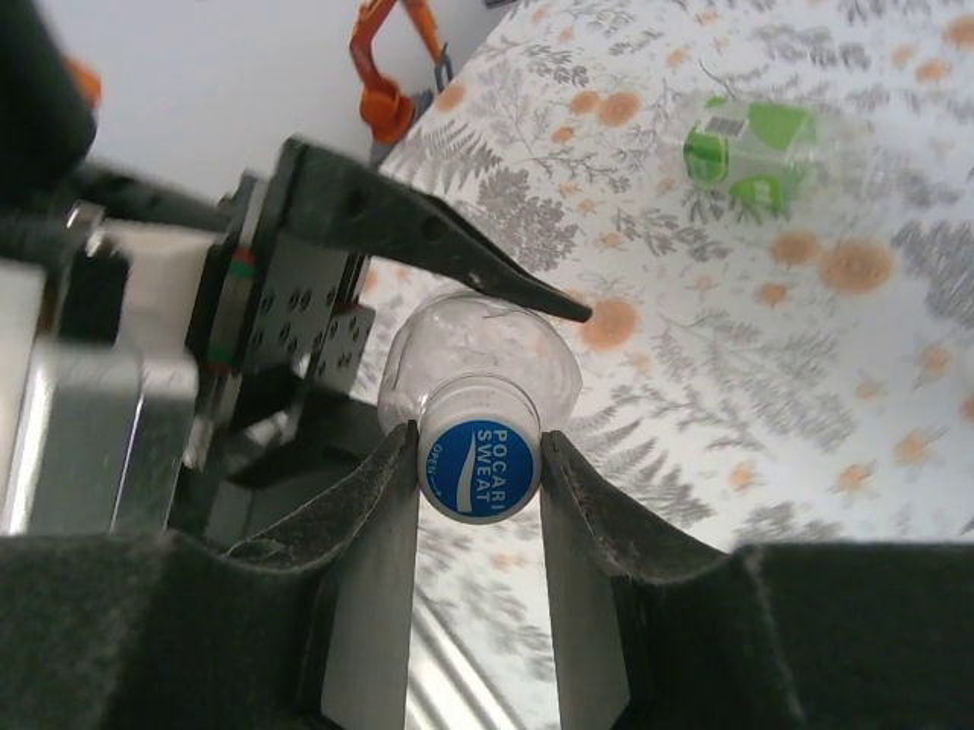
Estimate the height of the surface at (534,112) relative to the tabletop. Roughly 0.0 cm
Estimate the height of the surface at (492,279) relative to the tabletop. Roughly 27.0 cm
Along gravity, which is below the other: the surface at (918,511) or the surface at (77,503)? The surface at (918,511)
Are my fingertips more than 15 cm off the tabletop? Yes
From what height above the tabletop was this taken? Roughly 41.4 cm
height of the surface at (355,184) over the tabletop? Roughly 32.9 cm
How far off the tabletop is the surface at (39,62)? Roughly 37.5 cm
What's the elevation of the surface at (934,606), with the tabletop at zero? Roughly 37.1 cm
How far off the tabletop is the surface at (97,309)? Roughly 36.9 cm
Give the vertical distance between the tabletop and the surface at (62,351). Roughly 37.1 cm
